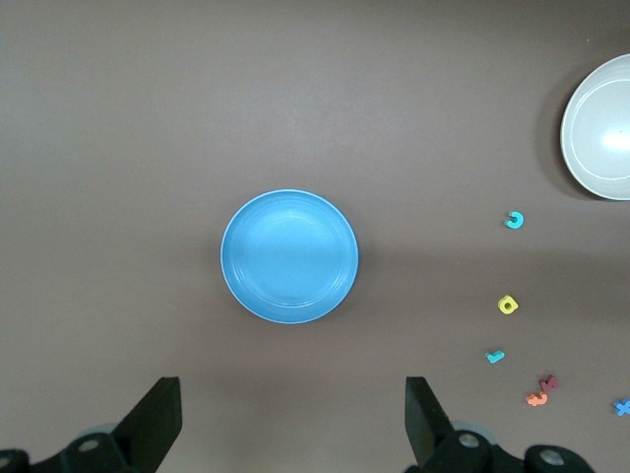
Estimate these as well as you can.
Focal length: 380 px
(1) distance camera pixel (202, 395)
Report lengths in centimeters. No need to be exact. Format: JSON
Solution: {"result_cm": 61}
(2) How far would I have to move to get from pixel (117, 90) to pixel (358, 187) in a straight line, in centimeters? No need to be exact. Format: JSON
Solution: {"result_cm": 37}
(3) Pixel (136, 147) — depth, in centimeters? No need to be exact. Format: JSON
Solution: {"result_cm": 55}
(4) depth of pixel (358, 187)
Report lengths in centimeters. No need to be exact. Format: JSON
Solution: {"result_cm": 56}
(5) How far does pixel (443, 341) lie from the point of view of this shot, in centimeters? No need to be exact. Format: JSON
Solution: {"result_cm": 60}
